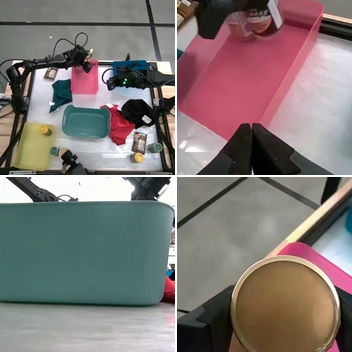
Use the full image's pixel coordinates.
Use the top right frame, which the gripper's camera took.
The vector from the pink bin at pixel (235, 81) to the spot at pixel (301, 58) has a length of 12.5 centimetres.
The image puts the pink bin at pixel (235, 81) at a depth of 40.2 centimetres.
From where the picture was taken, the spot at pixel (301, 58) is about 36.4 centimetres away.
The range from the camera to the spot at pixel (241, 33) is 40.4 centimetres.
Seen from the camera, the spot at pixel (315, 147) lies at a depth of 32.7 centimetres.
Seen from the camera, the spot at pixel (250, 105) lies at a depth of 37.5 centimetres.
